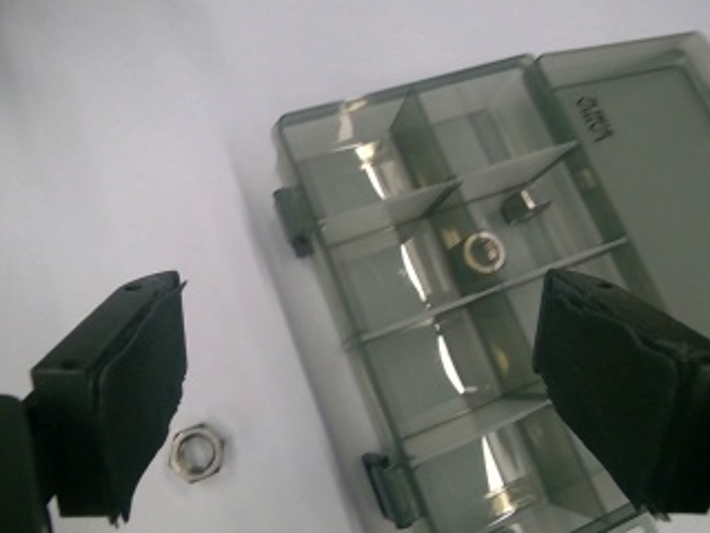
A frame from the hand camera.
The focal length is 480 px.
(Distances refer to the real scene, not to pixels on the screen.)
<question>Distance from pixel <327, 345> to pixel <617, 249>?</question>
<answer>Approximately 13.5 centimeters.</answer>
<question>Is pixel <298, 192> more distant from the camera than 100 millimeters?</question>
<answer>Yes.</answer>
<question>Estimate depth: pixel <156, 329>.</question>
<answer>Approximately 7.8 centimeters.</answer>
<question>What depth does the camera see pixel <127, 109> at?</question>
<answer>Approximately 23.0 centimeters.</answer>
